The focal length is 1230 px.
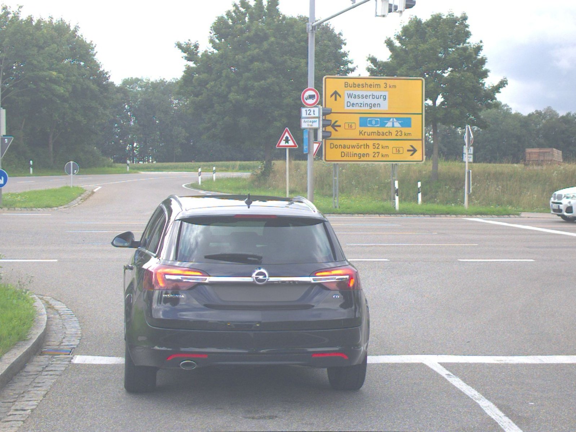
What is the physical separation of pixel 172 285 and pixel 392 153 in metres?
32.3

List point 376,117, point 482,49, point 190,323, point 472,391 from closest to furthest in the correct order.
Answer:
point 190,323
point 472,391
point 376,117
point 482,49

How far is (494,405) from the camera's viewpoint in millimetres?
8832

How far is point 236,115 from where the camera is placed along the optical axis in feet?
226

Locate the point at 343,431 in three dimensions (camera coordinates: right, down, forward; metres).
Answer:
(0.37, 1.41, 8.13)

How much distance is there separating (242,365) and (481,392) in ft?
6.95

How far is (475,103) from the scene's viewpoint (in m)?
56.4

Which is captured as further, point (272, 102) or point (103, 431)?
point (272, 102)

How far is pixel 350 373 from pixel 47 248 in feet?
52.9

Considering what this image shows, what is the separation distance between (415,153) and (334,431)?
33.0 meters

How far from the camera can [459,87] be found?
55.7 meters

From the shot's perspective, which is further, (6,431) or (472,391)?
(472,391)

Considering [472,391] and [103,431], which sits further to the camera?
[472,391]

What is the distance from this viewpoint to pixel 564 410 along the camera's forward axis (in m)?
8.81

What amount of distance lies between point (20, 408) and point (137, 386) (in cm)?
92

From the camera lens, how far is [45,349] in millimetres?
11273

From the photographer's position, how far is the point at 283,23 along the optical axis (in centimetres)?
7040

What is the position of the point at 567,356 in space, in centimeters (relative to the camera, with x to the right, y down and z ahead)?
(262, 131, 1154)

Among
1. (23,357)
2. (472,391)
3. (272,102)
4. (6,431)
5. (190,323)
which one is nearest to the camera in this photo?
(6,431)

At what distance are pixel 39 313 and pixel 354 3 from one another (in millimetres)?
28082

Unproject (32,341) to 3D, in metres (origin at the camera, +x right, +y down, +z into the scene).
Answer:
(-2.30, 1.12, 11.14)

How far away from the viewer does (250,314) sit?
27.4 ft

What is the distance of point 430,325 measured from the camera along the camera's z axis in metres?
14.0
